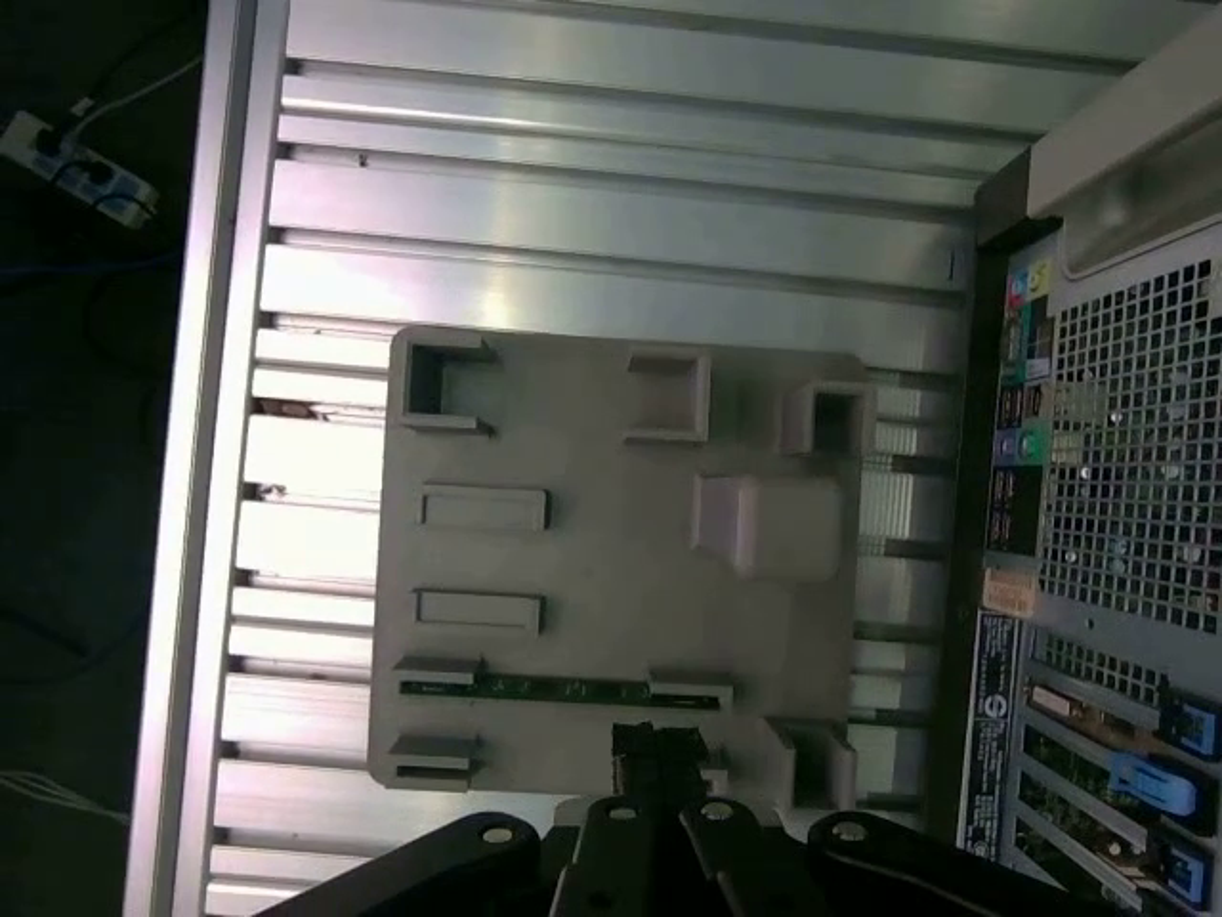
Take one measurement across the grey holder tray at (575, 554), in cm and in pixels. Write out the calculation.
Actual size ≈ 21.6 cm
Opposite edges: (379, 555), (854, 582)
Apparent size = √((854 - 379)² + (582 - 555)²) = 476 px
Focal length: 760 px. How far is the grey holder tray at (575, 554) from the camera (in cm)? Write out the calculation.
Distance from the camera = focal length · actual size / apparent size = 760 · 21.6 / 476 = 34.5 cm
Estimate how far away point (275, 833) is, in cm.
34.8
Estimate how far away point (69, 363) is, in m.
1.140
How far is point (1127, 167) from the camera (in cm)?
24.6
